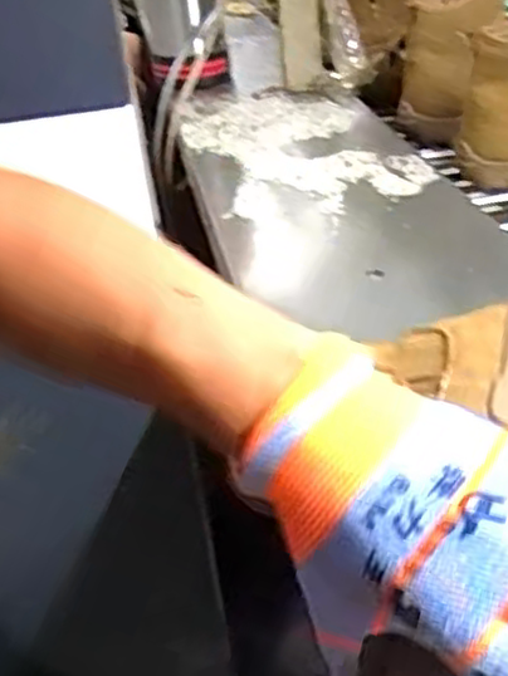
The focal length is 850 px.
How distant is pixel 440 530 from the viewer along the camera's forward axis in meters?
0.258

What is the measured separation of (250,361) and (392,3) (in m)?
1.243

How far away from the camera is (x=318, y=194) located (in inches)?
33.21

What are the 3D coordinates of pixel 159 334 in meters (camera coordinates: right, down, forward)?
(-0.036, -0.002, 0.331)

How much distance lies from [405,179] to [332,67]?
0.439 meters

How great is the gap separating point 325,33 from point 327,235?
20.88 inches

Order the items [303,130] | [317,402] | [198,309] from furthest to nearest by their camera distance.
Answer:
[303,130] > [198,309] > [317,402]

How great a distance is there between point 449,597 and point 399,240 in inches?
20.75

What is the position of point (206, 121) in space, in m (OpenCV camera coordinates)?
(-0.062, -0.288, 1.109)

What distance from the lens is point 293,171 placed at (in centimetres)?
90.4

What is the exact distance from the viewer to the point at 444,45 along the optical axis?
0.961m

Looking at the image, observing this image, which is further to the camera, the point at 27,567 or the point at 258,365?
the point at 27,567

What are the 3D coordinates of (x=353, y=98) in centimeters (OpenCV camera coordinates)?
(13.7, -32.9, 112.6)

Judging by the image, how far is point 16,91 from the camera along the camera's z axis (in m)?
0.633

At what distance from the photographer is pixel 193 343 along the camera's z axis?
1.069 feet

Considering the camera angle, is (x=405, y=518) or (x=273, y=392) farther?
(x=273, y=392)

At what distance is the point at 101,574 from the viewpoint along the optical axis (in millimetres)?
885

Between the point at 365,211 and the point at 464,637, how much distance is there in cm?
57.8

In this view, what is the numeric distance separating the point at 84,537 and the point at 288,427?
1.963 feet

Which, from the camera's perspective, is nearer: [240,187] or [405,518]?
[405,518]

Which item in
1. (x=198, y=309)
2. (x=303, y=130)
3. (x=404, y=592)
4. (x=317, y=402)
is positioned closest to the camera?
(x=404, y=592)

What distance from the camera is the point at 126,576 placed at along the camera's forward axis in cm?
88.5

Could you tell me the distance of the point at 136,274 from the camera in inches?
13.73
